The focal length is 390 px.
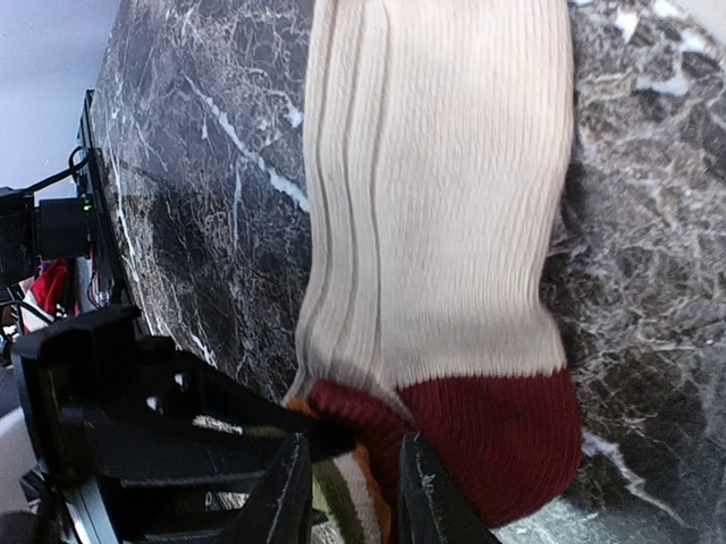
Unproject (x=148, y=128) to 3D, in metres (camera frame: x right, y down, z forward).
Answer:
(-0.143, -0.101, 0.235)

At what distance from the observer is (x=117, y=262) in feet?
1.000

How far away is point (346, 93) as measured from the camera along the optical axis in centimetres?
11.3

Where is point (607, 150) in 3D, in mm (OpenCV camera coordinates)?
(55, -26, 69)

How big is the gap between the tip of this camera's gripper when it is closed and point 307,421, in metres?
0.029

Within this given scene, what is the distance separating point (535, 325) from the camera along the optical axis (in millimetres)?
82

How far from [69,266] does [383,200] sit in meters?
0.567

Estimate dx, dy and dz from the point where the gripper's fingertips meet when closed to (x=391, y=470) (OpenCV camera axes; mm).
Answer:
(12, 8, 13)

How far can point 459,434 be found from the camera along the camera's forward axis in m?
0.095

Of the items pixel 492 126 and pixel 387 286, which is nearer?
pixel 492 126

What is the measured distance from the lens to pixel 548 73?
74 mm

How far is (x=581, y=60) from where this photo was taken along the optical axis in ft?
0.226

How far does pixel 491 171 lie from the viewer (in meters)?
0.086

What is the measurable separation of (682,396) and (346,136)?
4.53 inches

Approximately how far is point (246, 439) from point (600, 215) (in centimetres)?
10.7

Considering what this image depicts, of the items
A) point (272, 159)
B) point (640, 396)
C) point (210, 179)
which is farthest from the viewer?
point (210, 179)

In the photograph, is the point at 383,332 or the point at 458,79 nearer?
the point at 458,79

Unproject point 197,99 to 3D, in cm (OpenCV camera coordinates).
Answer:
(-8.1, -9.1, 18.1)

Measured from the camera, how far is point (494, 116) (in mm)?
84

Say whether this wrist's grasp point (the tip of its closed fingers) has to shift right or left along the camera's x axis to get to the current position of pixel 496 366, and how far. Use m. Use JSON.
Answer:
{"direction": "right", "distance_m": 0.035}

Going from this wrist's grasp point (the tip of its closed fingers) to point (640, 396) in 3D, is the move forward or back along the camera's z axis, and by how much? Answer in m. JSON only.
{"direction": "back", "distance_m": 0.025}

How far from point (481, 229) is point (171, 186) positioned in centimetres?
18.7

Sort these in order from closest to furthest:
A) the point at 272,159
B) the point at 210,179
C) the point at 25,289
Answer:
1. the point at 272,159
2. the point at 210,179
3. the point at 25,289

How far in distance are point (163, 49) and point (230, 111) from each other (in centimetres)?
11.9

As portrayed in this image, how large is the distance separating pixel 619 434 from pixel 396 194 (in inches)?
3.37

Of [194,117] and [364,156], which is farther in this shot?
[194,117]

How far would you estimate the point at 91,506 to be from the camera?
0.084 metres
